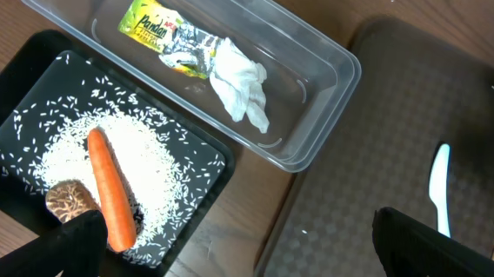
Compute the real length of the carrot seen at [115, 206].
5.5 in.

